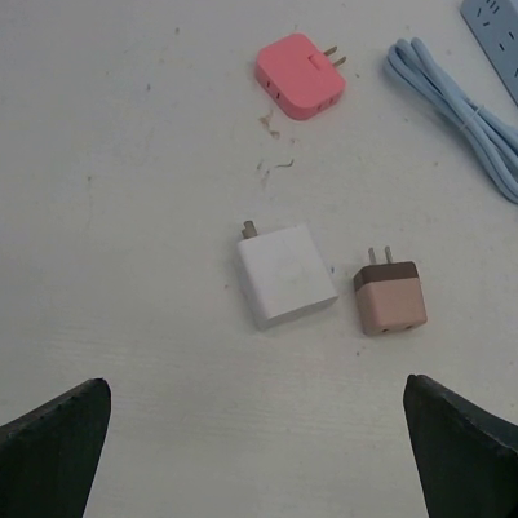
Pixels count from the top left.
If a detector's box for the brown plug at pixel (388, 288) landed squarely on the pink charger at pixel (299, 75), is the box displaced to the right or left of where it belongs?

Left

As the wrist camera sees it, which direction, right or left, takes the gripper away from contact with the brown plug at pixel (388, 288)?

Left

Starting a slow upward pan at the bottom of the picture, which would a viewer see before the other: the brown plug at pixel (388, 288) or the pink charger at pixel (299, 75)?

The brown plug

